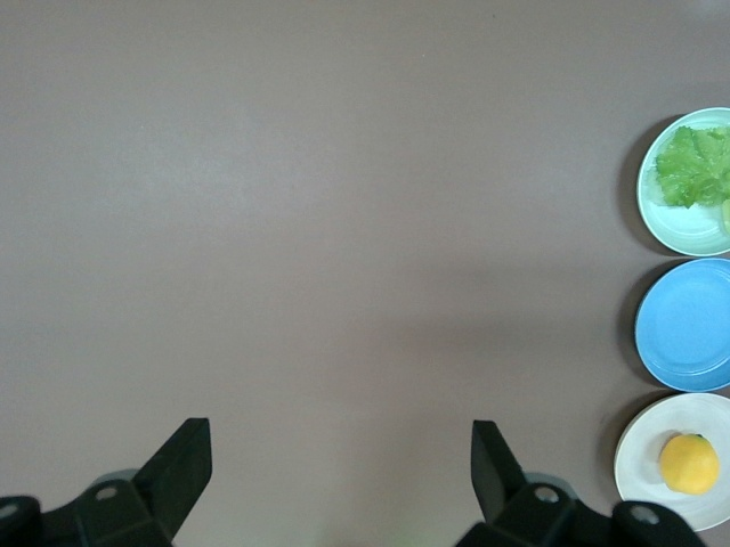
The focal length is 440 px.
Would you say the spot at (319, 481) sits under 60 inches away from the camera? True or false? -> True.
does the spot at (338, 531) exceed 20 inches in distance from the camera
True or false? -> True.
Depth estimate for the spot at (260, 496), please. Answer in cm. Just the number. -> 68.2
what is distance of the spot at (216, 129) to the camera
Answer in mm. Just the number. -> 603
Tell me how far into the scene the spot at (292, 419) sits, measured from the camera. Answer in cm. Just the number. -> 66.4
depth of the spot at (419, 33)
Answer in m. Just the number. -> 0.590
